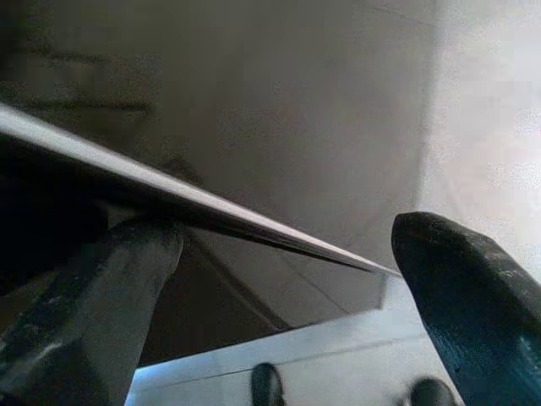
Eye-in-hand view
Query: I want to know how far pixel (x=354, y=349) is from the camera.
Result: Roughly 25.8 inches.
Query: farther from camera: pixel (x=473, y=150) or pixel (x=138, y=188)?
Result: The farther one is pixel (x=473, y=150).
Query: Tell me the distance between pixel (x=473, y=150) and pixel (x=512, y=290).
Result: Looks like 27.6 inches.
